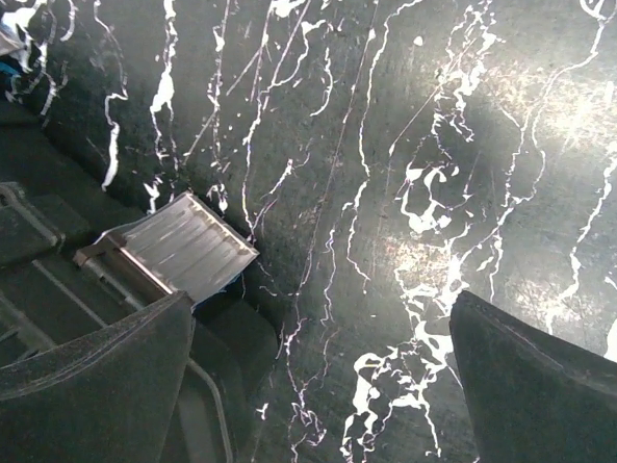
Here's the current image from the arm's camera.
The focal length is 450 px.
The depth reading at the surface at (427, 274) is 0.281m.
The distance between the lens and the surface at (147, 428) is 0.111m.
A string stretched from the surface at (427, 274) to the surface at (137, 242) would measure 0.171m.
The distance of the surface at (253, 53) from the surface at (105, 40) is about 0.109m.
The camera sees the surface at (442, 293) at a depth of 0.282m.
